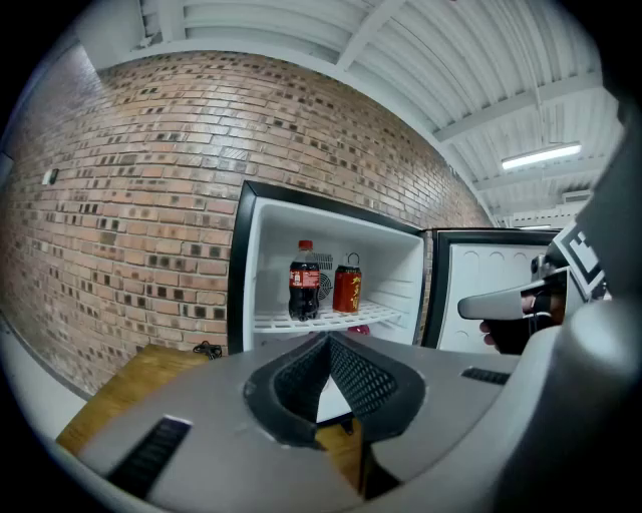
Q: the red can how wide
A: Approximately 63 millimetres.
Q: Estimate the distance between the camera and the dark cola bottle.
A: Approximately 280 millimetres.
